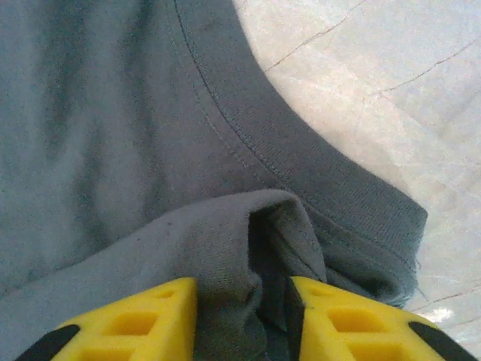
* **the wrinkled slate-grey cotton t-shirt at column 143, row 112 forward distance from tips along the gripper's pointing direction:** 67 mm.
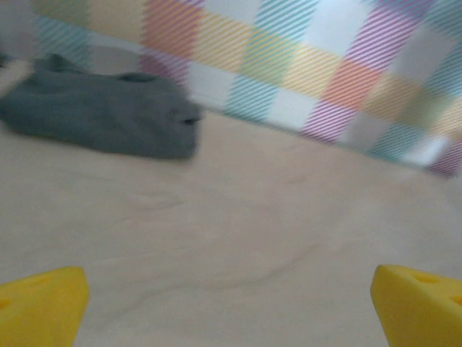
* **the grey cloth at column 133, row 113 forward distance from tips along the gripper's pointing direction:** 322 mm.
